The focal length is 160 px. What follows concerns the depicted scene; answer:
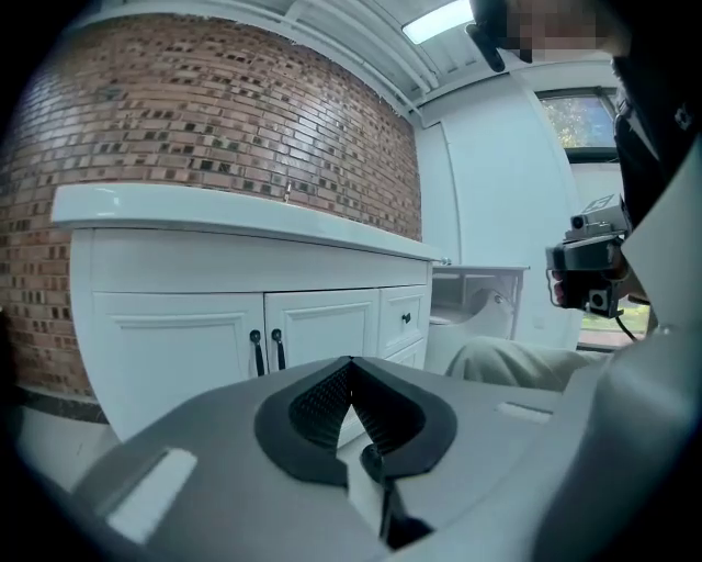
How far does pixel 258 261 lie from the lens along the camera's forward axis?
0.839ft

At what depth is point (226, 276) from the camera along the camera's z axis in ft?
0.732

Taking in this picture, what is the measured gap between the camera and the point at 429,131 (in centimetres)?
142.4

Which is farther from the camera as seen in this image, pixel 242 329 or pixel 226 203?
pixel 242 329

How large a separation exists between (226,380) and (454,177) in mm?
1982

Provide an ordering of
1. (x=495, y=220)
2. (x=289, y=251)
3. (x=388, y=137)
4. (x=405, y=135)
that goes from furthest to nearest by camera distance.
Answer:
(x=405, y=135) > (x=388, y=137) > (x=495, y=220) > (x=289, y=251)

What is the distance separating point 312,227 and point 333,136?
1015 mm

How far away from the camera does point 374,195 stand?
1.134 metres

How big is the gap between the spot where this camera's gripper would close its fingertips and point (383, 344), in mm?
407

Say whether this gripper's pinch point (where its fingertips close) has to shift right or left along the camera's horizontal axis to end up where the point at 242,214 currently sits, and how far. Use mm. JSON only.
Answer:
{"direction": "left", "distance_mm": 160}

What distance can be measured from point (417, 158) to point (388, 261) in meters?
1.815

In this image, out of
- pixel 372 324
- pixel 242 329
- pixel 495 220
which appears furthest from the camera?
pixel 495 220

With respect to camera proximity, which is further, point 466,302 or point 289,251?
point 466,302

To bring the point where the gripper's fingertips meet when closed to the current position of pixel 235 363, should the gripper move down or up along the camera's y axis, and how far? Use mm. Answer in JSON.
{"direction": "down", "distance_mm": 94}

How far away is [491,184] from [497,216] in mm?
297

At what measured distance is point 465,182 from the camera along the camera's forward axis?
123.8 centimetres

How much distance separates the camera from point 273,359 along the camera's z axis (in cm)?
27.0

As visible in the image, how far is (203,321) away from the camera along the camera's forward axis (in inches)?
7.81

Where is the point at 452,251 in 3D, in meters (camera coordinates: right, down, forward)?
(0.924, -0.227, 1.377)

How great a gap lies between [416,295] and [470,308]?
26.41 inches

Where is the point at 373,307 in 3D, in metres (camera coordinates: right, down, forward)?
(0.059, 0.085, 0.440)

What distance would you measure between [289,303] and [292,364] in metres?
0.125

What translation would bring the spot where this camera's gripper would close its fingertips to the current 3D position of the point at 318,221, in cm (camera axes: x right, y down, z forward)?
(-6.6, -15.1, 17.1)

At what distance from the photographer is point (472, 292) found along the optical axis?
4.016ft

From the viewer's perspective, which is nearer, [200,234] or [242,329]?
[200,234]

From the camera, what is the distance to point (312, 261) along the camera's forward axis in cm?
32.1

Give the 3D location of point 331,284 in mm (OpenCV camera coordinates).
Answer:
(-43, 18, 354)
